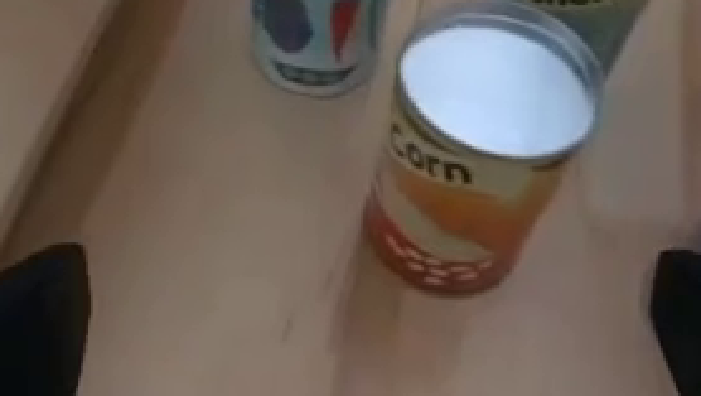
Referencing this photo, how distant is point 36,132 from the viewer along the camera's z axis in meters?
0.302

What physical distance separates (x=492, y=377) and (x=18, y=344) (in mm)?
258

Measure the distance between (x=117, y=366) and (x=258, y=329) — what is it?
0.179ft

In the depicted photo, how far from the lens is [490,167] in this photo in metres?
0.259

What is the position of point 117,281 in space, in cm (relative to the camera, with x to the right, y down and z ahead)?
(-9.3, 3.3, 32.3)

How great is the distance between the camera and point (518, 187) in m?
0.267

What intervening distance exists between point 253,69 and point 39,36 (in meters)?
0.102

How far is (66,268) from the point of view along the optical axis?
3.77 inches

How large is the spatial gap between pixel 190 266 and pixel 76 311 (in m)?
0.232

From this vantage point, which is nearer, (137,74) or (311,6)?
(311,6)

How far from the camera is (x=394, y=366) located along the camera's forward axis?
1.043 ft

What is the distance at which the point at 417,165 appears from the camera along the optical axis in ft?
0.904

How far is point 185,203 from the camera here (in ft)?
1.134

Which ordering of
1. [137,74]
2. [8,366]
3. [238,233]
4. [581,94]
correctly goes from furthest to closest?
[137,74], [238,233], [581,94], [8,366]

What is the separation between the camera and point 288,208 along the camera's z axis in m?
0.350

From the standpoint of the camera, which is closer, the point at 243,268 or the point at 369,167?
the point at 243,268

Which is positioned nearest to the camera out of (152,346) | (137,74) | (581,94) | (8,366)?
(8,366)

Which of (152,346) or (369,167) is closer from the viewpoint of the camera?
(152,346)

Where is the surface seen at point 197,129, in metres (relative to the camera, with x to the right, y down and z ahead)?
(-0.069, -0.031, 0.367)

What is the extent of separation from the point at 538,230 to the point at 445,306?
0.058 meters

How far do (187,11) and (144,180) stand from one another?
103 mm

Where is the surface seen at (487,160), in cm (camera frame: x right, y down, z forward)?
(4.3, -1.2, 25.7)

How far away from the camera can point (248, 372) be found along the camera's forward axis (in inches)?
12.19
